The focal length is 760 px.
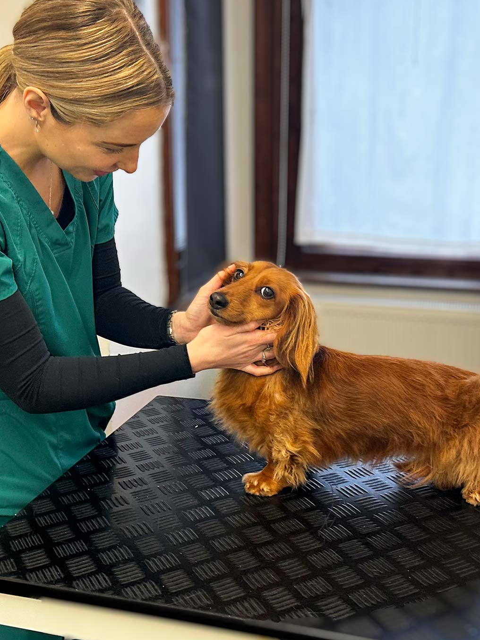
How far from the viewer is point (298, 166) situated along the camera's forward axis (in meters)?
3.64

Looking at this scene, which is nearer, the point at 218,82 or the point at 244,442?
the point at 244,442

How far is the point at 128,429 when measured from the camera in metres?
1.56

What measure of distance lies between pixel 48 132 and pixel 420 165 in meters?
2.49

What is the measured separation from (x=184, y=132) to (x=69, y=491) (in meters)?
2.29

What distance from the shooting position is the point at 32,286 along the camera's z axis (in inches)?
49.1

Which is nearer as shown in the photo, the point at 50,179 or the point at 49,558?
the point at 49,558

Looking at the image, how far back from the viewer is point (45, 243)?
1279 millimetres

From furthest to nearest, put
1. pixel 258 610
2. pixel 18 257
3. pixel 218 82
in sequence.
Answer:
pixel 218 82 > pixel 18 257 > pixel 258 610

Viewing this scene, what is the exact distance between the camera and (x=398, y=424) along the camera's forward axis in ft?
4.15

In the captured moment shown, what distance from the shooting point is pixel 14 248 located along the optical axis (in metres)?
1.22

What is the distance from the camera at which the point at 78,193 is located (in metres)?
1.39

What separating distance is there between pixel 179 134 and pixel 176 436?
216cm

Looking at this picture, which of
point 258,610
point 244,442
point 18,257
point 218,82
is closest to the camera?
point 258,610

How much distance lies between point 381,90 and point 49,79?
249 centimetres

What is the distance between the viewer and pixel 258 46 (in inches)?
137

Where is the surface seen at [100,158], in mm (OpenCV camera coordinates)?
(-225, -260, 1214)

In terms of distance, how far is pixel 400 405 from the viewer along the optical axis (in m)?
1.26

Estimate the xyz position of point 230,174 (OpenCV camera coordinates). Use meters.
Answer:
(-0.05, -0.72, 3.73)

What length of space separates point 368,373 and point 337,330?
222 cm

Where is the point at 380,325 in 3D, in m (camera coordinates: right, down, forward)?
(0.64, 0.02, 3.44)

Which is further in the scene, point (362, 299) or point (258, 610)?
point (362, 299)

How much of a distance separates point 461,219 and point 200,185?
119 centimetres
